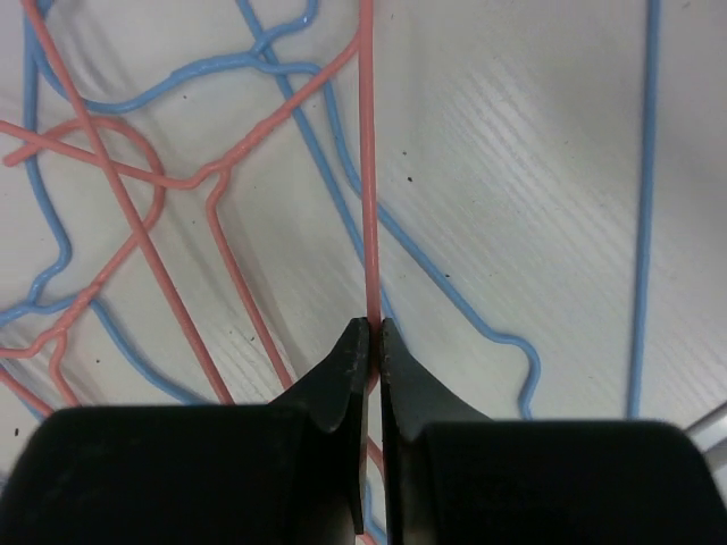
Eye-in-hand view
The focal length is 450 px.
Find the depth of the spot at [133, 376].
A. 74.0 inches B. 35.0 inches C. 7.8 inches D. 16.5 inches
C
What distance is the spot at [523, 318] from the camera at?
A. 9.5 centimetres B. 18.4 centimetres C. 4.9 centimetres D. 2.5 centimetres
B
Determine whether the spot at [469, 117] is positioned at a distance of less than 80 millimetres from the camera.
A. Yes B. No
B
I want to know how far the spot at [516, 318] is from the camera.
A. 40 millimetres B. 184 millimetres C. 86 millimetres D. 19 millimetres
B
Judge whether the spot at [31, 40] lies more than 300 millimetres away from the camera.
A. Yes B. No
B
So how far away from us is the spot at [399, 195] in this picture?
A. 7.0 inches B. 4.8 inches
A
